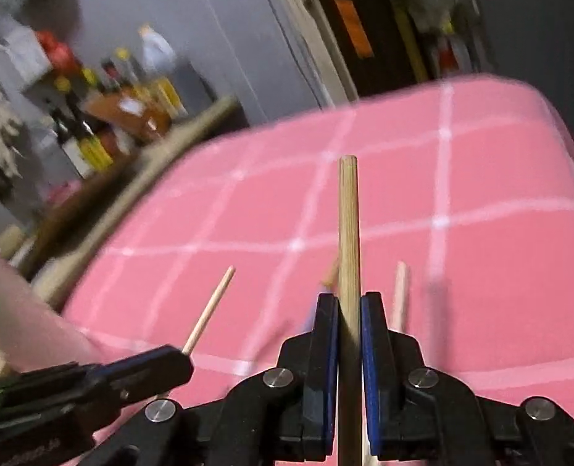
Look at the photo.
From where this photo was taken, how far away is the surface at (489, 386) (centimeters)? 14.0 cm.
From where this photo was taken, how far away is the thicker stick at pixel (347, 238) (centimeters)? 13.7 cm.
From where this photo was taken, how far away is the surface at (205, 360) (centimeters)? 23.7 cm.
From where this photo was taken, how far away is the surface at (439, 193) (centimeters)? 24.1 cm.
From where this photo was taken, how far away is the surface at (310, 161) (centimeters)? 35.5 cm.
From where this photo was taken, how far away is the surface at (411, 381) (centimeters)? 7.8 cm.
